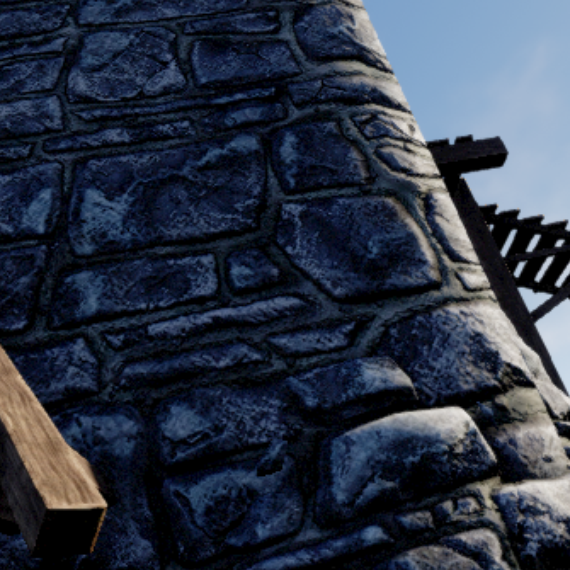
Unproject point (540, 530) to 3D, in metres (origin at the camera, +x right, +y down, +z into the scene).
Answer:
(1.01, 0.97, 2.00)

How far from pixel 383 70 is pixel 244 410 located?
2.69 metres

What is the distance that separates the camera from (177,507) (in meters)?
2.25

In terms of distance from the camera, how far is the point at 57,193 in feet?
10.9

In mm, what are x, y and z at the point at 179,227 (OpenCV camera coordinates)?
(-580, -305, 3131)

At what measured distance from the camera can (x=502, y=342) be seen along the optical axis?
8.87ft

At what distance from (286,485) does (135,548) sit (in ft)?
2.19

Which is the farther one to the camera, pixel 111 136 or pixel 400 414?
pixel 111 136

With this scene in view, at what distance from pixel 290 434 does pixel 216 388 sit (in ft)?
1.37

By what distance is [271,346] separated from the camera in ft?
8.76

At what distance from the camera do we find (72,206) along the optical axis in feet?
10.7

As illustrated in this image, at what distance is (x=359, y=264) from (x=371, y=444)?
1.05 m

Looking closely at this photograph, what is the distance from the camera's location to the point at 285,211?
3159mm

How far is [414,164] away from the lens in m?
3.39

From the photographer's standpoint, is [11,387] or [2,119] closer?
[11,387]

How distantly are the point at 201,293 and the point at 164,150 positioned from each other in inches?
43.1

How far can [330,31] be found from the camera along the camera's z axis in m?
4.09

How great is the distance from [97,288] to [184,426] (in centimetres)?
93

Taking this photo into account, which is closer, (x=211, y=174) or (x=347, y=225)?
(x=347, y=225)

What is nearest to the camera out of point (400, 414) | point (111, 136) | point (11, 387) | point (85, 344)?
point (11, 387)

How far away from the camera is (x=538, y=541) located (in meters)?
1.97

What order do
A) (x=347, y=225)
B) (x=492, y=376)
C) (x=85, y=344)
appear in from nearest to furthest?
(x=492, y=376) < (x=85, y=344) < (x=347, y=225)

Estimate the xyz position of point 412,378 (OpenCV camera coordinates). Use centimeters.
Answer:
(61, 45, 253)
